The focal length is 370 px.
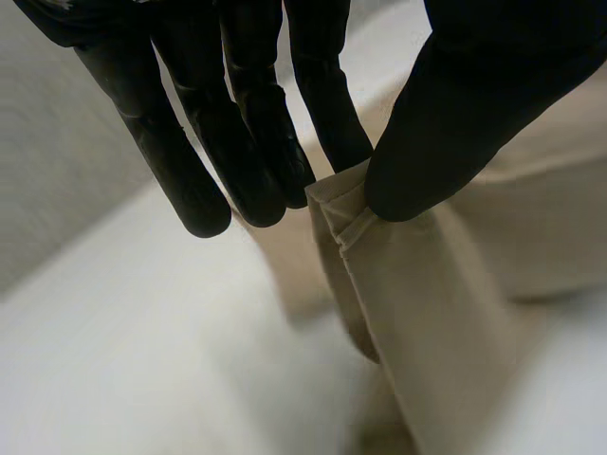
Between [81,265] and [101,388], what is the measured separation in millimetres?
315

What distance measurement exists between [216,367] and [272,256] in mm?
120

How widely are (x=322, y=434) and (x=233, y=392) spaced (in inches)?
3.23

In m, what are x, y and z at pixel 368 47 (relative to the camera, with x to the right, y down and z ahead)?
(0.133, -0.380, 0.769)

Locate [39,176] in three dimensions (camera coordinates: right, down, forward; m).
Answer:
(-0.457, -0.093, 0.636)

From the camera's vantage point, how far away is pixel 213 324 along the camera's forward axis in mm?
342

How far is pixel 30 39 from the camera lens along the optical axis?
583 mm

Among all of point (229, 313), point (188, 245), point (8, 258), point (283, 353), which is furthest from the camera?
point (8, 258)

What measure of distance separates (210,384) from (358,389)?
4.90 inches

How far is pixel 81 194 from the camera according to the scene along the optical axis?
2.227ft

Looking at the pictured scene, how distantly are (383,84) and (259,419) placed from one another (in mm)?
507

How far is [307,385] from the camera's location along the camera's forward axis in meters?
0.256

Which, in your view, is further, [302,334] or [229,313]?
[229,313]

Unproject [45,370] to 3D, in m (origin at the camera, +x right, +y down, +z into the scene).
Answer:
(-0.289, 0.156, 0.412)

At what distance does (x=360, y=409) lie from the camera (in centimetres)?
22.8

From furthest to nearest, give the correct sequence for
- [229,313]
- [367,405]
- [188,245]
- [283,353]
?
[188,245] → [229,313] → [283,353] → [367,405]

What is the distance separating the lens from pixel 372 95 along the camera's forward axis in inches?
22.45

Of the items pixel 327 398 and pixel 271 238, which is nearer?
pixel 327 398

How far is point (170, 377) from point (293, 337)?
118 mm

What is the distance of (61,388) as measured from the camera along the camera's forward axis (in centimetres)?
37.4

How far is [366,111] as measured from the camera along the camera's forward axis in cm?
54.1

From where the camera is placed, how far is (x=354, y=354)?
25.8cm

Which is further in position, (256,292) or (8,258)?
(8,258)
